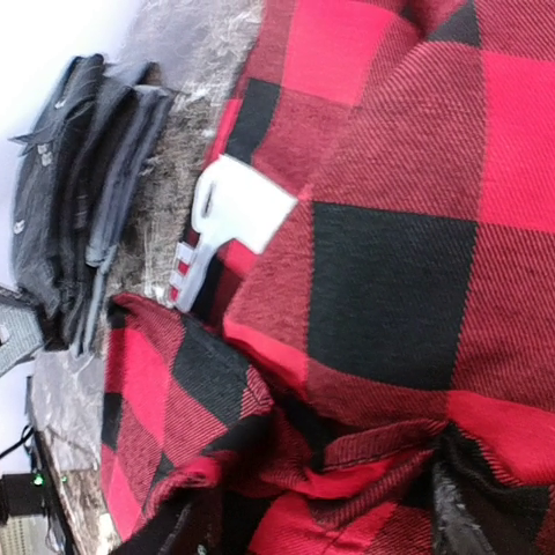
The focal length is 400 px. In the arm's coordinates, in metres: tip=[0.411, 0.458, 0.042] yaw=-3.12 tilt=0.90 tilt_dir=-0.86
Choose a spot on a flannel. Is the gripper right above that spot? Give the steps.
Flannel: pixel (475, 297)
Spot straight below the gripper: (343, 472)
Offset right in the image ≈ 0.038 m
Offset up in the image ≈ 0.044 m
Image right, in the arm's axes = (cos(yaw), sin(yaw)) = (cos(-3.12), sin(-3.12)) = (-1.000, -0.022)
Image up, in the arm's axes = (-sin(yaw), cos(yaw)) = (0.022, -1.000)
Move = offset right · image right + offset up · image up = 0.038 · (-1.000, -0.022) + 0.044 · (0.022, -1.000) = (-0.037, -0.045) m
New position = tip + move = (0.411, 0.458) + (-0.037, -0.045) = (0.374, 0.413) m
Length of the move = √((-0.037)² + (-0.045)²) = 0.058 m
Lined up (within 0.02 m)? 0.058 ≥ 0.02, so no
